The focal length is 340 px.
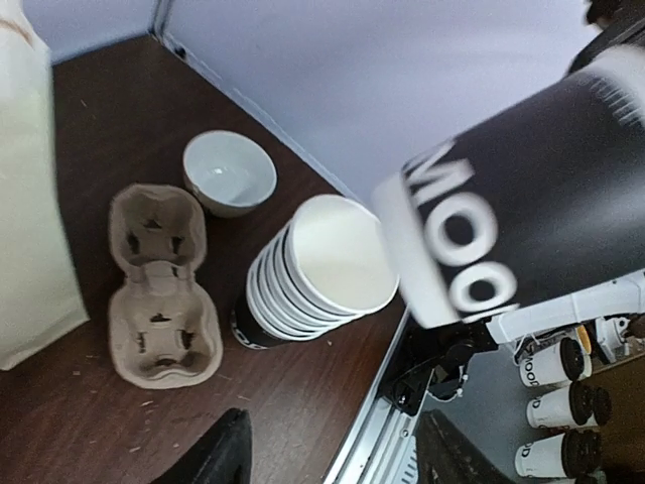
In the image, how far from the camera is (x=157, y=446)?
259mm

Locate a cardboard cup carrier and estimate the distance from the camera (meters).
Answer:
(161, 292), 0.297 meters

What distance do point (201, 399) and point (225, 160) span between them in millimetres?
292

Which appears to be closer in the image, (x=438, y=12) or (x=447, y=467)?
(x=447, y=467)

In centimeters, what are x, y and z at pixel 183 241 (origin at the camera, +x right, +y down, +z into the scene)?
(-16.4, -1.2, 35.3)

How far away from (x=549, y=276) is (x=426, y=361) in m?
0.359

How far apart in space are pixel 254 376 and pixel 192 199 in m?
0.208

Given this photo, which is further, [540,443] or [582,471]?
[540,443]

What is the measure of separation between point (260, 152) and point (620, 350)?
4.161 feet

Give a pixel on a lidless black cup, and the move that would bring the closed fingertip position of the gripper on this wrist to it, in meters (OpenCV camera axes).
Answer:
(524, 192), offset (0.053, -0.070, -0.009)

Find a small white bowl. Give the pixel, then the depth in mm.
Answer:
[229, 171], 427 mm

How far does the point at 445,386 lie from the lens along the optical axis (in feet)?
1.540

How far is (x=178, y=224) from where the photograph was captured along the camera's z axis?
36.5 centimetres

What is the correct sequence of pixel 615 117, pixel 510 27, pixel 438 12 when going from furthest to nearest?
1. pixel 438 12
2. pixel 510 27
3. pixel 615 117

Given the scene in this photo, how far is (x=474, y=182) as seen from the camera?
0.092 m

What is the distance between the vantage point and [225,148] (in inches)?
16.22

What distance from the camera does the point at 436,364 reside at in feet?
1.383

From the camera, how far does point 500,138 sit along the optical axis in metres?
0.089

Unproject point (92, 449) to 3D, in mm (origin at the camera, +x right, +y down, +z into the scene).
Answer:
(-222, 182, 223)

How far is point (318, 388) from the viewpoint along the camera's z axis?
0.379 metres
